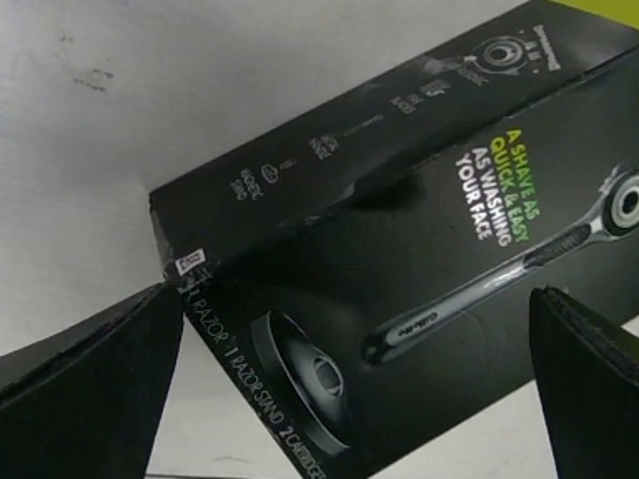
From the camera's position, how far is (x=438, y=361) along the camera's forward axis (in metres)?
0.19

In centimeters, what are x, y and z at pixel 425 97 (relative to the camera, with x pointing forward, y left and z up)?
(17.7, -2.9, 3.9)

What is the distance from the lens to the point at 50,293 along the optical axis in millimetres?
204

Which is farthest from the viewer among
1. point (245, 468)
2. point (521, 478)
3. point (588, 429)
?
point (521, 478)

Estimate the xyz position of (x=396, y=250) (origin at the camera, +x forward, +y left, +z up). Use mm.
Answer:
(167, -20, -3)

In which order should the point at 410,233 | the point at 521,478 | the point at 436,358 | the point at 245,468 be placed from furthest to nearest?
the point at 521,478, the point at 245,468, the point at 436,358, the point at 410,233

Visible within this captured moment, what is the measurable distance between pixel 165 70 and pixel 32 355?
0.331 ft

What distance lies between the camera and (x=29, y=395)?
0.292 ft

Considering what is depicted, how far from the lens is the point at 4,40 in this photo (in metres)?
0.17

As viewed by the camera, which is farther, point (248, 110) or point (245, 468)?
point (245, 468)

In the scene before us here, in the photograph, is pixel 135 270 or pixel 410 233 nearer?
pixel 410 233

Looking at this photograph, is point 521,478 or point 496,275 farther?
point 521,478

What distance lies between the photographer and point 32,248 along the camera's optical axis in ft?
0.64

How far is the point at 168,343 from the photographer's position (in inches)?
5.70

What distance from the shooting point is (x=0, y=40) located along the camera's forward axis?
0.547 feet

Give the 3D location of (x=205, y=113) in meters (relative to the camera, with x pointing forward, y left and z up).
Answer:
(0.191, 0.032, 0.036)

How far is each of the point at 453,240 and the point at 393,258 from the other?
0.69 inches

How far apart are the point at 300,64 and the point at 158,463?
0.16m

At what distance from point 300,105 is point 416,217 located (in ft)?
0.19

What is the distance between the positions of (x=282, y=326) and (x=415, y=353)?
0.141ft

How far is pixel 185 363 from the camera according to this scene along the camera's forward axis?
0.763 feet

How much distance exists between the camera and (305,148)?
0.18 metres

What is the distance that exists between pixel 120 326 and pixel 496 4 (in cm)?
15.2
